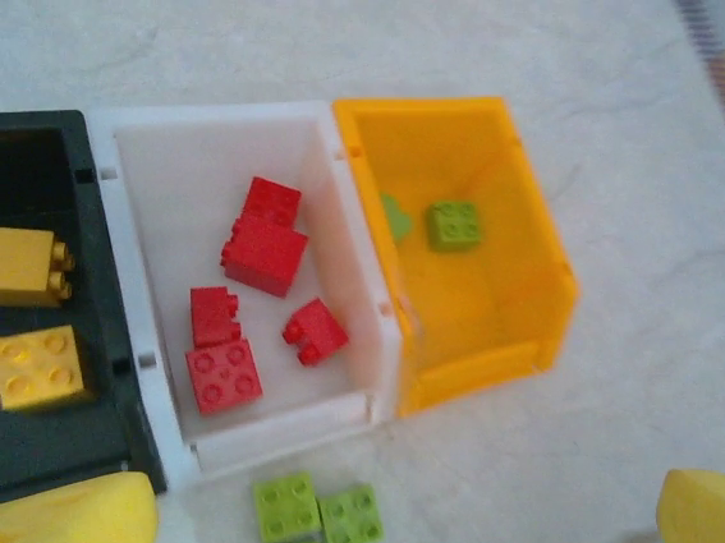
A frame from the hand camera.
Would the horizontal pixel coordinate of the centre be smaller than that of the black bin located at (51,449)?
no
Panning which way, left or right, would be a mistake if you want the white bin located at (171,155) centred in the shot?
right
